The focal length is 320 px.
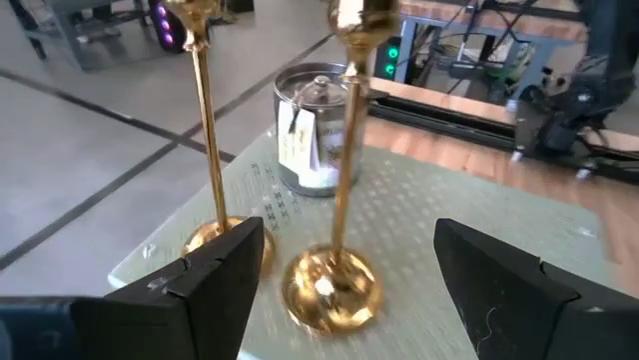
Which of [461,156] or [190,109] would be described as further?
[190,109]

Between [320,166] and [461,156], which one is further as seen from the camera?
[461,156]

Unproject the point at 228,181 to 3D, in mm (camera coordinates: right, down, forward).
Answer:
(-83, -1, 288)

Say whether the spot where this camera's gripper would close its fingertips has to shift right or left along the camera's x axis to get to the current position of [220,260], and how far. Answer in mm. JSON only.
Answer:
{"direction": "left", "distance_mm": 33}

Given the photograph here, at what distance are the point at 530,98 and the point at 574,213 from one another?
1.751ft

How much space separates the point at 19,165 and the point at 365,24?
92.56 inches

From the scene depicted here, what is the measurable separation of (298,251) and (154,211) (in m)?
1.54

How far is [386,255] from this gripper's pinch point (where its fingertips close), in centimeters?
13.8

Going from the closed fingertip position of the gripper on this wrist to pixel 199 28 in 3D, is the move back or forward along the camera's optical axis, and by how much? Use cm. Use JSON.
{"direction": "forward", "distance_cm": 1.9}

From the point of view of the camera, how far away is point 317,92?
0.24 m

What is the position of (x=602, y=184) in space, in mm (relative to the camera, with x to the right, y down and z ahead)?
(478, 3, 544)

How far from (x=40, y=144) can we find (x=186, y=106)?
2.864 feet

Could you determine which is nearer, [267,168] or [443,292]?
[443,292]

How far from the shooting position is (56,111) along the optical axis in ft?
7.14

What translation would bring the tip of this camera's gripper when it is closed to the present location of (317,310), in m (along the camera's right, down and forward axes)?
(-0.013, 0.058, 0.085)

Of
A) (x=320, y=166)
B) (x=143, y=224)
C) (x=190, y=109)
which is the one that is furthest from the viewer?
(x=190, y=109)

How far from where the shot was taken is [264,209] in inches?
10.48

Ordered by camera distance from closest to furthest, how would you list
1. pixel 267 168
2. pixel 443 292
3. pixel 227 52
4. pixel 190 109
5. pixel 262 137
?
pixel 443 292, pixel 267 168, pixel 262 137, pixel 190 109, pixel 227 52

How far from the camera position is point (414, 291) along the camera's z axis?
217 mm

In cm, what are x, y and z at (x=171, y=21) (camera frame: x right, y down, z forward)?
(-132.2, -141.6, 282.2)

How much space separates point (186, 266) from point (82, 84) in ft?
10.21

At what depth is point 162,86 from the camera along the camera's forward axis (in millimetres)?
2516

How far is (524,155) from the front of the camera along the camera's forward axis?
58.1cm

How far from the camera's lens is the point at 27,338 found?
36 millimetres

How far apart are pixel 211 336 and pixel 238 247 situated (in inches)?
0.86

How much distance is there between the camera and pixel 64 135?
1.98m

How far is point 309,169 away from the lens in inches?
9.97
